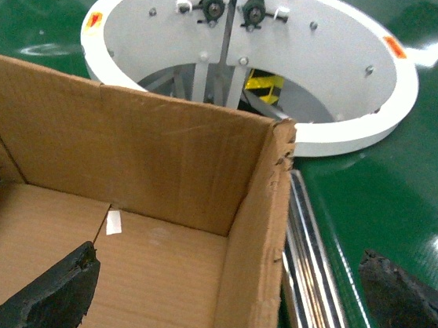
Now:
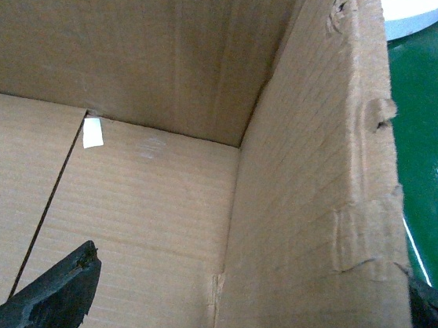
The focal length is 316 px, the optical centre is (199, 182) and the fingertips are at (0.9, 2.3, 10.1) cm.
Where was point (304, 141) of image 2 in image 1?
[251, 256]
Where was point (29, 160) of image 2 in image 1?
[64, 243]
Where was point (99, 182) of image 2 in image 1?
[116, 262]
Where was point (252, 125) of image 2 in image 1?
[236, 224]
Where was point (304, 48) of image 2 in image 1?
[259, 192]
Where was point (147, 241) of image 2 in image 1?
[151, 312]
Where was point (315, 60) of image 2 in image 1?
[261, 207]
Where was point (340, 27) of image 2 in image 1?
[268, 196]
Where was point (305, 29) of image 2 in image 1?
[260, 179]
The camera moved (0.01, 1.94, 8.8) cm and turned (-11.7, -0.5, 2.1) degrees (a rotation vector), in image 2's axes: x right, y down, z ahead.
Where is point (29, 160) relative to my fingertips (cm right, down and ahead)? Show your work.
In image 1: (64, 243)
Lens distortion: small
With the camera's turn undone = (64, 243) rotated by (11.7, 0.5, -2.1) degrees = (71, 182)
Disparity in x = 71 - 29 = 42 px
Pixels from centre = 71 - 199 = -128 px
Depth = (focal length * move right - pixels from centre * move ahead) / disparity = (316 * 0.01 - (-128) * 8.8) / 42 = (3.16 - (-1126.4)) / 42 = 1129.56 / 42 = 26.9 cm
Right of the camera = (x - centre x) * depth / focal length = (29 - 199) * 26.9 / 316 = -14.5 cm
Down from the camera = (y - centre y) * depth / focal length = (160 - 182) * 26.9 / 316 = -1.9 cm
From the fingertips = (right, down, depth) - fingertips = (-14.5, -1.9, 26.9) - (0.9, 2.3, 10.1) = (-15.4, -4.2, 16.8) cm
Between the fingers? no
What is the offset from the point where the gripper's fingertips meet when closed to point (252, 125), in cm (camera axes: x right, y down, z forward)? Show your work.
In image 1: (236, 224)
Lens distortion: small
With the camera's turn undone = (236, 224) rotated by (11.7, 0.5, -2.1) degrees = (239, 158)
Disparity in y = 158 - 125 = 33 px
Pixels from centre = 158 - 182 = -24 px
Depth = (focal length * move down - pixels from centre * move ahead) / disparity = (316 * 1.94 - (-24) * 8.8) / 33 = (613.04 - (-211.2)) / 33 = 824.24 / 33 = 25.0 cm
Right of the camera = (x - centre x) * depth / focal length = (252 - 199) * 25.0 / 316 = 4.2 cm
Down from the camera = (y - centre y) * depth / focal length = (125 - 182) * 25.0 / 316 = -4.5 cm
From the fingertips = (right, down, depth) - fingertips = (4.2, -4.5, 25.0) - (0.9, 2.3, 10.1) = (3.3, -6.8, 14.9) cm
Between the fingers? no
